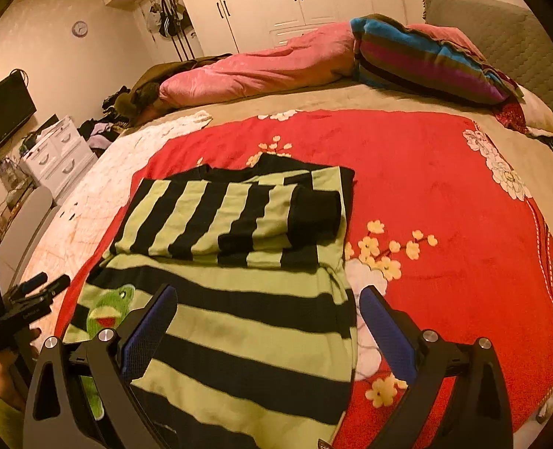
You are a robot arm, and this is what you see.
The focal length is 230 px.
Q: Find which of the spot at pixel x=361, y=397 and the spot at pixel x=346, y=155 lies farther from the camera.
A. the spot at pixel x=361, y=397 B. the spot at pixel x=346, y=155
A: B. the spot at pixel x=346, y=155
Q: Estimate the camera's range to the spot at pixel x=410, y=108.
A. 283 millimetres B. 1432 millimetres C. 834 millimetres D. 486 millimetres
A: D. 486 millimetres
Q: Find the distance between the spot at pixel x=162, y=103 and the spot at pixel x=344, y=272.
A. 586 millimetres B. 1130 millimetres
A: B. 1130 millimetres
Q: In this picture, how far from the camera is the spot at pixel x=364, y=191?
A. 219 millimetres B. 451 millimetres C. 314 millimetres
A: C. 314 millimetres
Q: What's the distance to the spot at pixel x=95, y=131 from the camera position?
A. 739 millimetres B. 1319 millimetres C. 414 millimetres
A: B. 1319 millimetres
